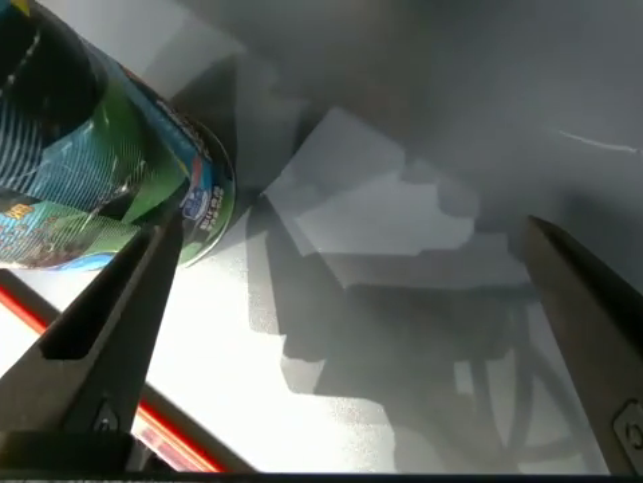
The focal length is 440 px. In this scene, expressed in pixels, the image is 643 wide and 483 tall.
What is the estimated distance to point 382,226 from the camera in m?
0.192

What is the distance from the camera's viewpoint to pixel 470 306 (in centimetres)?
18.5

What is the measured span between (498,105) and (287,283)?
0.119 meters

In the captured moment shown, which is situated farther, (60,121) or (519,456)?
(519,456)

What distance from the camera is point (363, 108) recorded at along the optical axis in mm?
198

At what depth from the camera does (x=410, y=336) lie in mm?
186

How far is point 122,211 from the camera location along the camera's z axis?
120 millimetres

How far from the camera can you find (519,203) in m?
0.189

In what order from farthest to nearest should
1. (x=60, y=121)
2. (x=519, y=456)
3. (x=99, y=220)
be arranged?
(x=519, y=456) > (x=99, y=220) > (x=60, y=121)

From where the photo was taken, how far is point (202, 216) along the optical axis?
0.168 m

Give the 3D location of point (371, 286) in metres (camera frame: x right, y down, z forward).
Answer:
(0.022, 0.019, 0.189)

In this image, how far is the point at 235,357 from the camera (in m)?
0.189

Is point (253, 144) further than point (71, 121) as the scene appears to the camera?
Yes

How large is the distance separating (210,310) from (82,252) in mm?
79

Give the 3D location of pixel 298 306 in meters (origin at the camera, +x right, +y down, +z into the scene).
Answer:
(-0.009, 0.027, 0.190)

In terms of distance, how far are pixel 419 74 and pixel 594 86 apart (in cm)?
7.4

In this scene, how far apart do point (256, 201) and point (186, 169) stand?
0.051 metres
